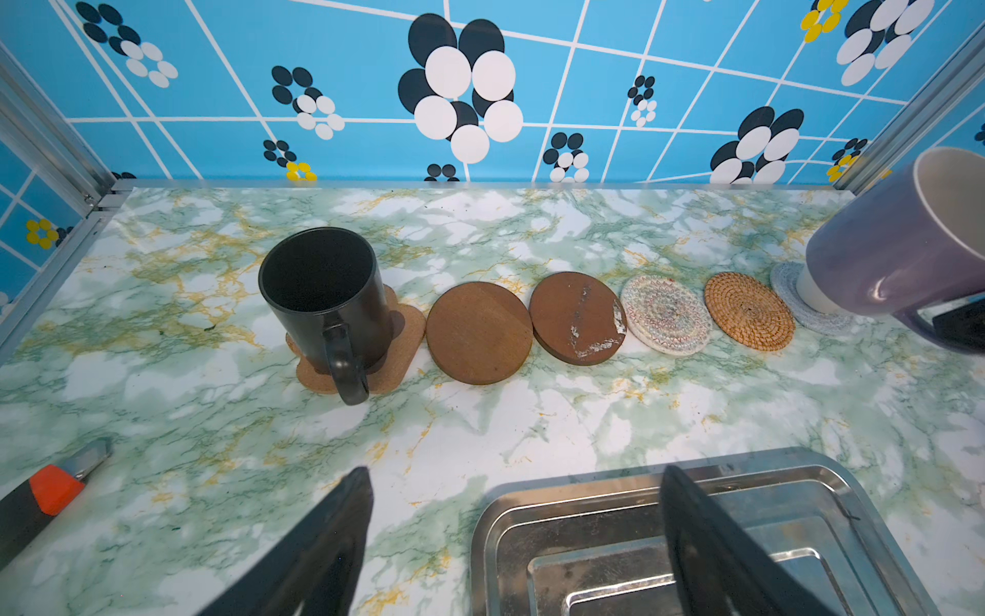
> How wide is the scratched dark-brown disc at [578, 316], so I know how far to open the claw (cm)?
10.3 cm.
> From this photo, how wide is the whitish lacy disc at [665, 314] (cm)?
10.5 cm.
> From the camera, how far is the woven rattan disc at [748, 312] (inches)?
16.5 in.
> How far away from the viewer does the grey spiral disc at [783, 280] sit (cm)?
45.8 cm.
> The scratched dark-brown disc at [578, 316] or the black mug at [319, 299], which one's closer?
The black mug.
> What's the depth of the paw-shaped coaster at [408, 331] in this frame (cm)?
34.8 cm.
